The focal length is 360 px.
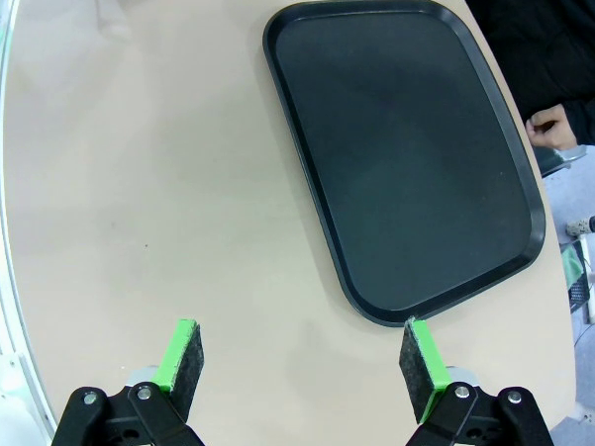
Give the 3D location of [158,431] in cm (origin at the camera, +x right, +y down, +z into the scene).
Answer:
(-3.5, 5.2, 7.5)

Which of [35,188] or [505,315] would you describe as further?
[505,315]

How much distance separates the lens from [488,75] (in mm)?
369

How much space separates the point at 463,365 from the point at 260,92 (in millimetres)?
347

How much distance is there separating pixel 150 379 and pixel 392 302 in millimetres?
266

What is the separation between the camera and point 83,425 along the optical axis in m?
0.071

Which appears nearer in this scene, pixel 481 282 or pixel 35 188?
pixel 35 188

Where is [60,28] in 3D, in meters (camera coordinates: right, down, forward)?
(-0.277, -0.229, 0.308)

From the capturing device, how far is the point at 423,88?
358 millimetres

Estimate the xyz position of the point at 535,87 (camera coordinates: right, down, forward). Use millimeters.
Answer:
(388, -224, 466)

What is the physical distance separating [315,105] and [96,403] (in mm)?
313

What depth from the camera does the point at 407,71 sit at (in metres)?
0.358

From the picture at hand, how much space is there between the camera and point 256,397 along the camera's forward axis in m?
0.294

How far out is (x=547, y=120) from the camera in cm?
47.6

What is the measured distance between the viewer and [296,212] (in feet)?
1.055

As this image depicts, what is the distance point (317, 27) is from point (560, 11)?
368 millimetres

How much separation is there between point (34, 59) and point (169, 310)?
0.324 meters

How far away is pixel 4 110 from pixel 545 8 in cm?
71.6

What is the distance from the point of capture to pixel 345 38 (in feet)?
1.156

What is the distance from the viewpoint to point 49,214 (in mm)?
284
